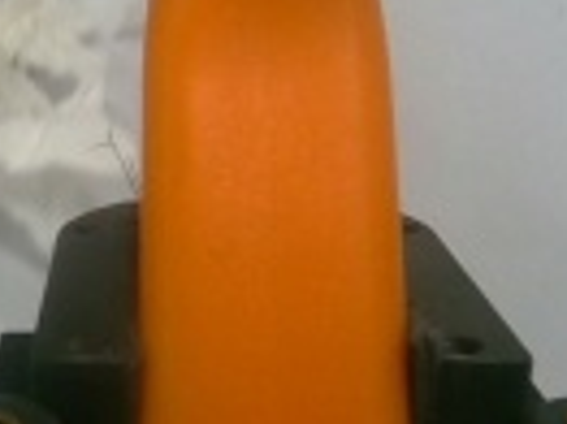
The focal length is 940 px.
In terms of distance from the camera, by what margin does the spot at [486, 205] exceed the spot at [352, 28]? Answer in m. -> 0.153
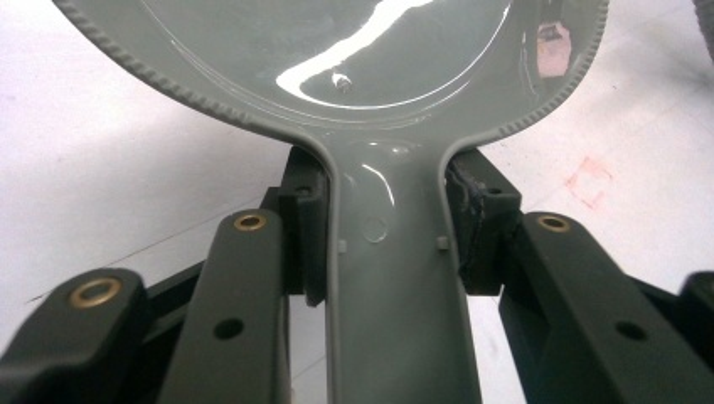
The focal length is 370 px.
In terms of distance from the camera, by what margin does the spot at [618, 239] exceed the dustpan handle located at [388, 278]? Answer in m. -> 0.162
